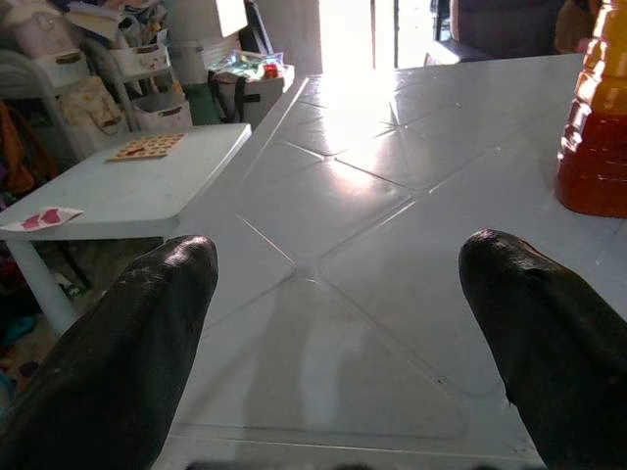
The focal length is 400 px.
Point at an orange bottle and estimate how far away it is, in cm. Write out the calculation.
Position in the image: (591, 181)
Edge pixels: (591, 41), (591, 213)
Size in pixels = 213 - 41 = 172 px
Actual size ~ 10.4 cm
Depth = focal length * actual size / size in pixels = 400 * 10.4 / 172 = 24.2 cm
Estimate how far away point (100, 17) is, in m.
1.405
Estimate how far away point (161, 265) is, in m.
0.077
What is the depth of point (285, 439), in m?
0.141
